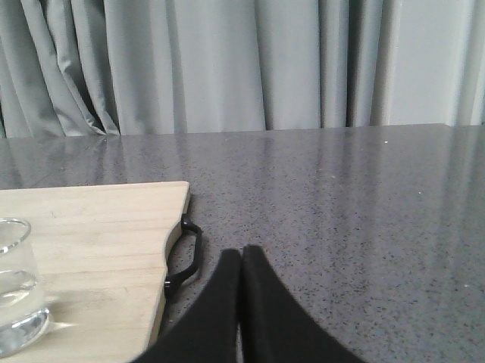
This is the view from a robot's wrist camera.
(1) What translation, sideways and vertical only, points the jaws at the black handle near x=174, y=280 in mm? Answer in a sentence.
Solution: Getting the TCP in line with the black handle near x=174, y=280 takes 49 mm left and 93 mm down.
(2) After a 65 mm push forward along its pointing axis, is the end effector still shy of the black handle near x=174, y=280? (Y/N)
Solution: Y
